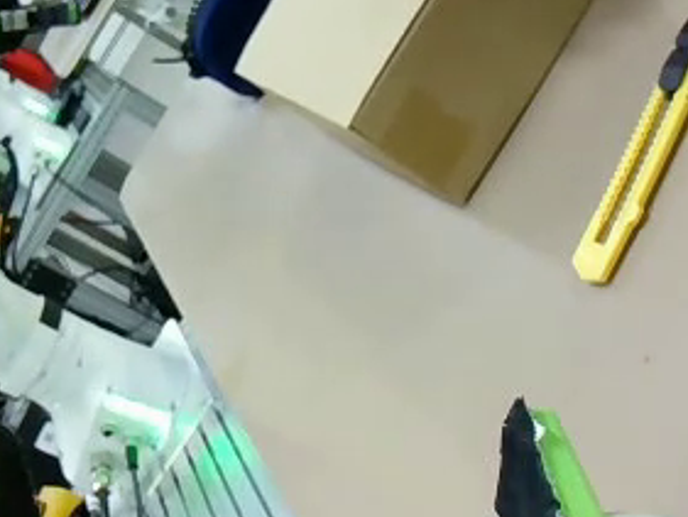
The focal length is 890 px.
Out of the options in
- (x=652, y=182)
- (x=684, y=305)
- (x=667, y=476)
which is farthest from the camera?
(x=652, y=182)

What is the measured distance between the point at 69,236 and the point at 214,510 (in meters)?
1.805

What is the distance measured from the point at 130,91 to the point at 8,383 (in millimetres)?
1731

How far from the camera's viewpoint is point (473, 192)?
1.665 feet

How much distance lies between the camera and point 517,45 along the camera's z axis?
0.493 m

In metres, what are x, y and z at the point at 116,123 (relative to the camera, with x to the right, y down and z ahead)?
(-0.646, -0.380, 2.469)

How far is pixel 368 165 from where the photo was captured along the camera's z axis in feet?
2.055

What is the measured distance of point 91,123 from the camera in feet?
7.745

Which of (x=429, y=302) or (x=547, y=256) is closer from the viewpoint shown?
(x=547, y=256)

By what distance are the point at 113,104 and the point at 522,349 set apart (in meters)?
2.187

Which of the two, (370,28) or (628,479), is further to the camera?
(370,28)

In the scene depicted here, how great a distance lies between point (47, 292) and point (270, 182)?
1.777m

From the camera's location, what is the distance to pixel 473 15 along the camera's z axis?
0.484m

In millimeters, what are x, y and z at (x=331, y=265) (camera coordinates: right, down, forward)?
(-8, 5, 602)

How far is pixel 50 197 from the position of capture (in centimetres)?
228.2

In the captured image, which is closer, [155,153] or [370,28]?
[370,28]

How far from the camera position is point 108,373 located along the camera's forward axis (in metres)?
0.967

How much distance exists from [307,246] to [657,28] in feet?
0.991

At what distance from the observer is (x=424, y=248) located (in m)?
0.522

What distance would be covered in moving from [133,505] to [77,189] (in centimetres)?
152.0

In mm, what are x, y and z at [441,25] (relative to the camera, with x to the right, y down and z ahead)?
(55, -126, 478)

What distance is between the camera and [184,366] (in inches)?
40.44

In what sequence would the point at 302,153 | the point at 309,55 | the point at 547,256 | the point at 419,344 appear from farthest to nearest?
the point at 302,153 → the point at 309,55 → the point at 419,344 → the point at 547,256
